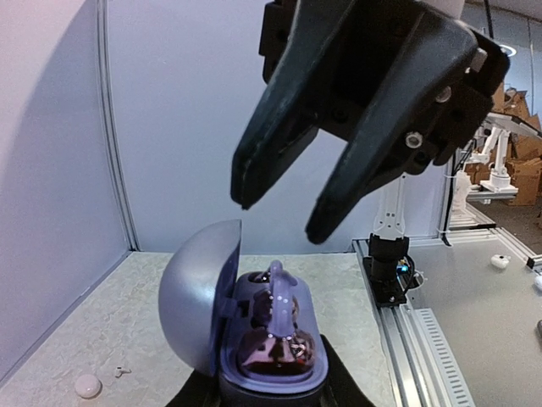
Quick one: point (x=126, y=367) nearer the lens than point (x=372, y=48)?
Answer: no
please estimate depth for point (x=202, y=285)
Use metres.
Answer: ~0.062 meters
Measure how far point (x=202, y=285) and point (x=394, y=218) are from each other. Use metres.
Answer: ~0.630 meters
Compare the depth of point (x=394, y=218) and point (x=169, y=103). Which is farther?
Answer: point (x=169, y=103)
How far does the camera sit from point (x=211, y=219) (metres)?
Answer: ~0.878 meters
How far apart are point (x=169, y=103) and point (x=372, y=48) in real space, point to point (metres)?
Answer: ~0.787 meters
